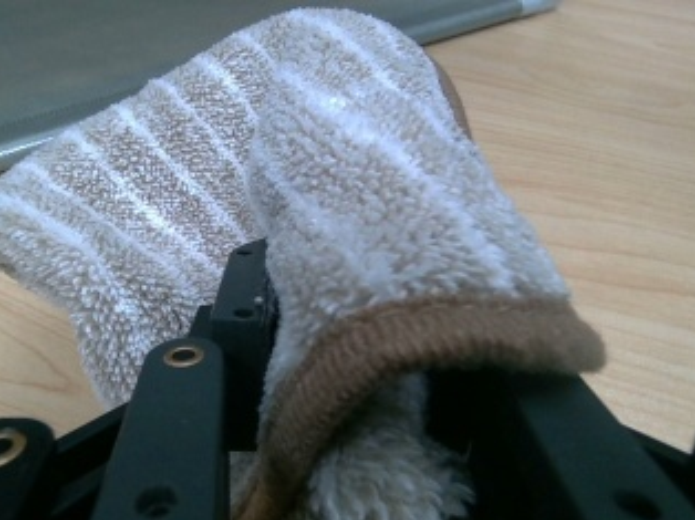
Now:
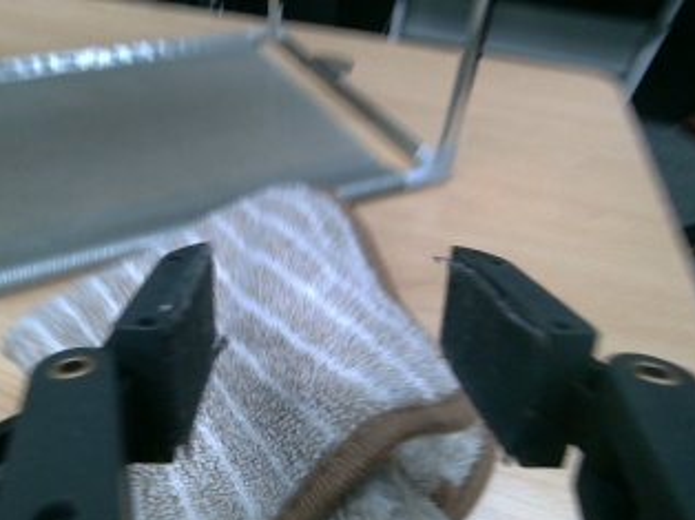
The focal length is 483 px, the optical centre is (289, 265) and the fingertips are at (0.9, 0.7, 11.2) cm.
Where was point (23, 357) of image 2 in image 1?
[10, 251]
